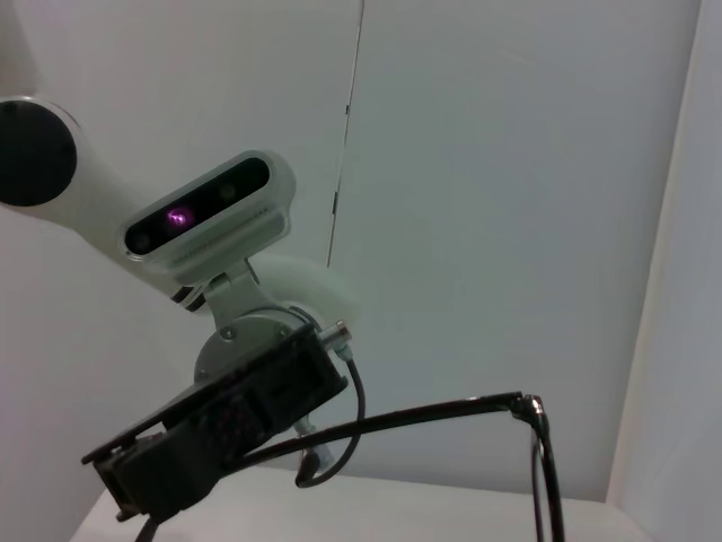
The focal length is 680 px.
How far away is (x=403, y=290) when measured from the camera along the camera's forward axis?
838mm

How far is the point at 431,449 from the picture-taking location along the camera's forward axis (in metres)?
0.877

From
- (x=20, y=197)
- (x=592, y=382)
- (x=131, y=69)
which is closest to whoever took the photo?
(x=20, y=197)

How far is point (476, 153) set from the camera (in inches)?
32.14

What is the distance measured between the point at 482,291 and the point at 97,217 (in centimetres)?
55.2

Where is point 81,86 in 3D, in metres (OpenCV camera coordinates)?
(-0.312, -0.203, 0.750)

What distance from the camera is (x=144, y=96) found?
76.0 cm

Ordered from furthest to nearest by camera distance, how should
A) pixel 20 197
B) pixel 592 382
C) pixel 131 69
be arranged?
pixel 592 382 → pixel 131 69 → pixel 20 197

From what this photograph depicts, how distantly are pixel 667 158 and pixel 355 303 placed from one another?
16.59 inches

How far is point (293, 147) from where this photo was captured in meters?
0.790

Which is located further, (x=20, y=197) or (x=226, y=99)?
(x=226, y=99)

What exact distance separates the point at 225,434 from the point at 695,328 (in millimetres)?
621

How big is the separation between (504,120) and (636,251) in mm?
243

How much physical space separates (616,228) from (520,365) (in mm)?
209

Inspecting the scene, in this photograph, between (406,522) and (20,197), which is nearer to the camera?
(20,197)

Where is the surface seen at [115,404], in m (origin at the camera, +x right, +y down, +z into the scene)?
(-0.296, 0.154, 0.806)

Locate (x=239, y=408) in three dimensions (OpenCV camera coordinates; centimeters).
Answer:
(-6.5, 6.8, 34.2)

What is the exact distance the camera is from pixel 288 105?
0.778 m

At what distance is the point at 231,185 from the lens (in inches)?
14.07

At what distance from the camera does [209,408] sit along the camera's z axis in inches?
13.34

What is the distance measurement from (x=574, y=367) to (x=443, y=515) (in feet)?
0.844

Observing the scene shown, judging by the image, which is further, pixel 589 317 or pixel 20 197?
pixel 589 317

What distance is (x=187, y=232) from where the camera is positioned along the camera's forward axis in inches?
14.19
